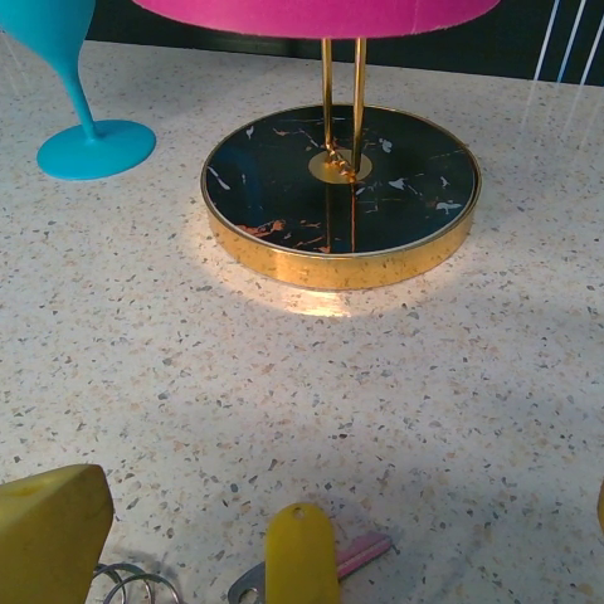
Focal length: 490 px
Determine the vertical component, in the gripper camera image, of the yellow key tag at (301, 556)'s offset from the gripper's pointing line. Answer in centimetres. Down: 6.6 centimetres
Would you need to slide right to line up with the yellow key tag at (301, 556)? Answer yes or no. No
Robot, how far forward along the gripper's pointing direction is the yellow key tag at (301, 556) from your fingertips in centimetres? 3.5 centimetres
